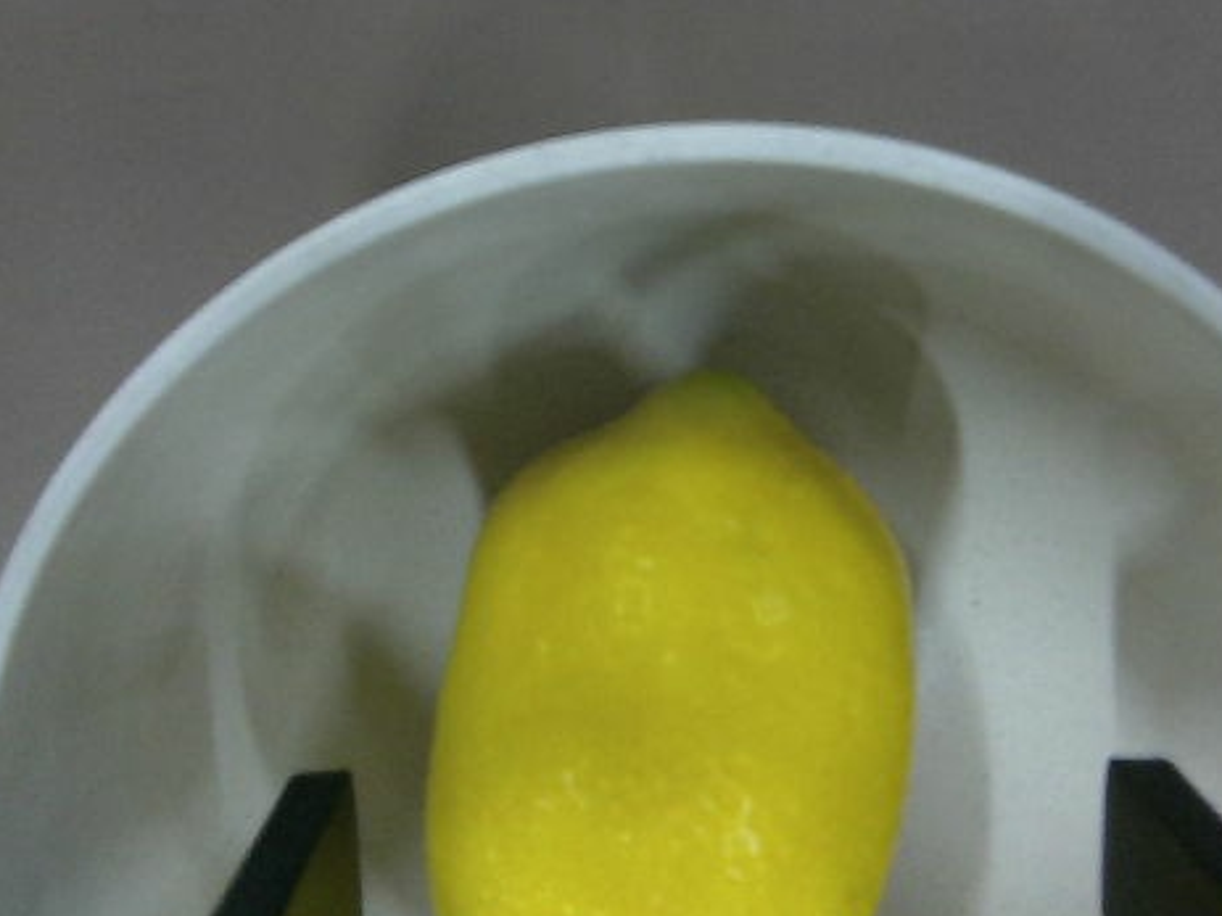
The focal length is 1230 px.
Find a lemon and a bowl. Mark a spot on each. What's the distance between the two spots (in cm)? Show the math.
Lemon: at (679, 708), depth: about 13.1 cm
Bowl: at (128, 510), depth: about 12.6 cm
Offset in the image plane: about 6.1 cm
Depth offset = 13.1 - 12.6 = 0.5 cm
Straight-line distance = sqrt(offset in the image plane^2 + depth offset^2) = sqrt(6.1^2 + 0.5^2) = 6.1 cm
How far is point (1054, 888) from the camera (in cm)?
20.0
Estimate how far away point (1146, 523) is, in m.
0.17
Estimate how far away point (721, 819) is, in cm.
13.1
